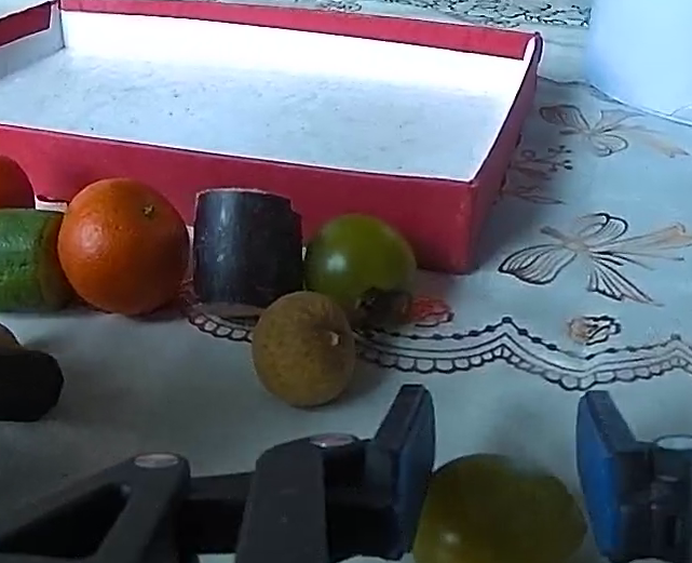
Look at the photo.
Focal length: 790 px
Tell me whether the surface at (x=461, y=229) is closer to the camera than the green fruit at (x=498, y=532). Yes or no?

no

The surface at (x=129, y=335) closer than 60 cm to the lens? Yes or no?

yes

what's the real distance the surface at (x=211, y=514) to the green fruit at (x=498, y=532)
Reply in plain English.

roughly 7.2 cm

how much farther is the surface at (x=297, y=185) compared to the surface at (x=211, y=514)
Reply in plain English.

17.6 cm.

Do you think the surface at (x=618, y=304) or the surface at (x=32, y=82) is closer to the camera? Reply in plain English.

It looks like the surface at (x=618, y=304) is nearer.

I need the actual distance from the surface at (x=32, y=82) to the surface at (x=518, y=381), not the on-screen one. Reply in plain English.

Around 35.8 cm.

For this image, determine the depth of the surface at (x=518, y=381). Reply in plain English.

The camera is 22.3 cm from the surface at (x=518, y=381).

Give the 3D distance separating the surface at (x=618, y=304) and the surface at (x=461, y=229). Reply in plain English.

Just about 5.7 cm.

